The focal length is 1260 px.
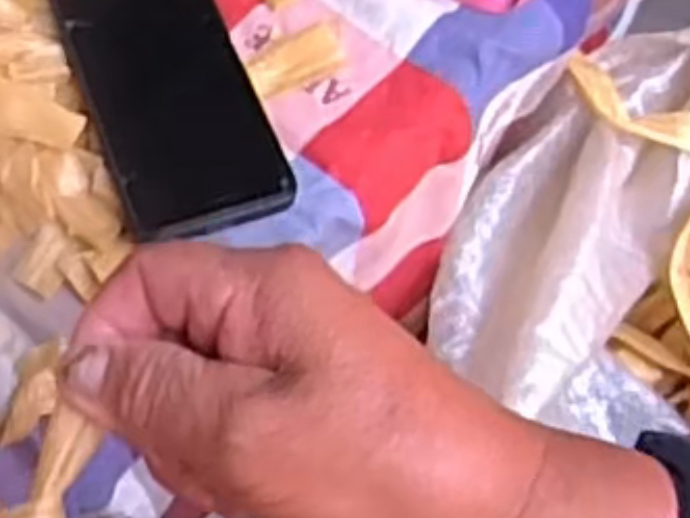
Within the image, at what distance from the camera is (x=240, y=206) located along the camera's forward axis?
0.556m

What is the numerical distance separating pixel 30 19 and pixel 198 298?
0.306 m

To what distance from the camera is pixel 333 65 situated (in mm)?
606

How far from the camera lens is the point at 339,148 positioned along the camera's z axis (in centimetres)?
58.4

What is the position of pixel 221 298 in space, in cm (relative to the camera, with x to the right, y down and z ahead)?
(-3.3, 1.0, 33.3)

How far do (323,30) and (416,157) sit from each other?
0.254 feet

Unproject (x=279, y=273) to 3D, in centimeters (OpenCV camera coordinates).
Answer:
(-1.8, 0.4, 33.7)

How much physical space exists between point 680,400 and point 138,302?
18.27 inches

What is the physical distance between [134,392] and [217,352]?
24 mm

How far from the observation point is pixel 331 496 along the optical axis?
0.312m

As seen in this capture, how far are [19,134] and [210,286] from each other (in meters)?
0.262

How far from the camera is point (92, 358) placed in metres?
0.338

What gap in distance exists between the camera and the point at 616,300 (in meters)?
0.685

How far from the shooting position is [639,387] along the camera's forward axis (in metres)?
0.712

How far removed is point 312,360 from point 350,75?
12.09 inches

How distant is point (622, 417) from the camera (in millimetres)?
700

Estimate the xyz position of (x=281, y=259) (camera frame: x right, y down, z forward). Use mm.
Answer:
(-17, 0, 342)

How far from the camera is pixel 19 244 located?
0.553 m
